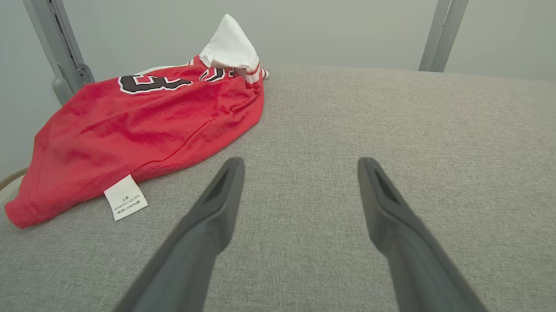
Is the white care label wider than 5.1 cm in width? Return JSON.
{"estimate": false}
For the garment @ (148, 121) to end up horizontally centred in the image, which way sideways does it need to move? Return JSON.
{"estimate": "right"}
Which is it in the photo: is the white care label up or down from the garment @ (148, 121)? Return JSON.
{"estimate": "down"}
